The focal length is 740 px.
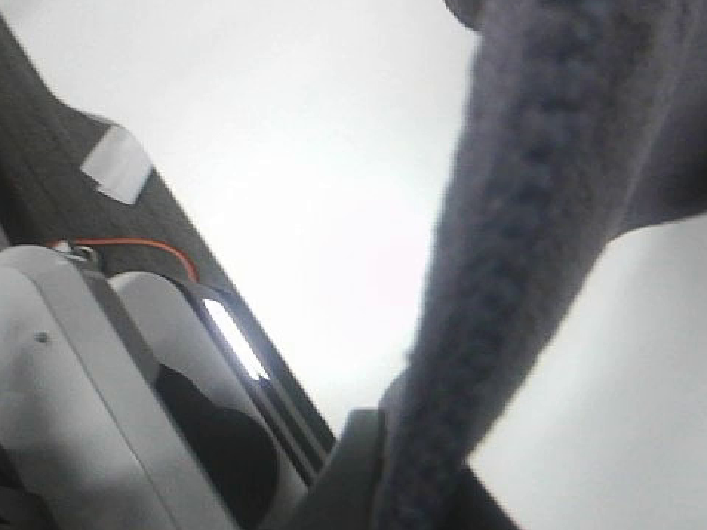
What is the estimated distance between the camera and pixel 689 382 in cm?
30.4

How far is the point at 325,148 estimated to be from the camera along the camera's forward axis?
386 mm

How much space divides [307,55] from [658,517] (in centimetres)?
28.5

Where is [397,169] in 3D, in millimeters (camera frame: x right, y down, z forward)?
(22, -47, 363)

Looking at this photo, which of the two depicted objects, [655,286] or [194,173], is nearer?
[655,286]

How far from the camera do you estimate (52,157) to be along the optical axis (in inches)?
54.12

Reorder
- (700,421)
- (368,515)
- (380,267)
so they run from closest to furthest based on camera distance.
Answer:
(368,515) < (700,421) < (380,267)

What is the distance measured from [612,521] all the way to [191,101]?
0.304 meters

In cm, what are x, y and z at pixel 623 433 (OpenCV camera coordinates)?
(11.4, 7.1, 30.8)

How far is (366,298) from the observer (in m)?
0.350

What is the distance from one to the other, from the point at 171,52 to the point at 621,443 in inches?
12.55

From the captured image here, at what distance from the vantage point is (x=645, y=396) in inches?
12.12

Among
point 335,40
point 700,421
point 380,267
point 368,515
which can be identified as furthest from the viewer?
point 335,40

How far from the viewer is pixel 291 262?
1.213ft

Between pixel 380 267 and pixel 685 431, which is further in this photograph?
pixel 380 267

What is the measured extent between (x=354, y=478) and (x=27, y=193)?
4.673 feet

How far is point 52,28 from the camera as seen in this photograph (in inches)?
18.10

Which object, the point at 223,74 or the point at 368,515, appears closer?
the point at 368,515

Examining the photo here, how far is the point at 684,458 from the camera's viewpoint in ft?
0.984

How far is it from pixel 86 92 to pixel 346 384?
0.780 ft

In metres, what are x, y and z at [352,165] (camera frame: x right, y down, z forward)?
(-0.001, -0.051, 0.375)

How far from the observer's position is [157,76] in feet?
1.419

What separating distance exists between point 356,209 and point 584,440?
0.150m
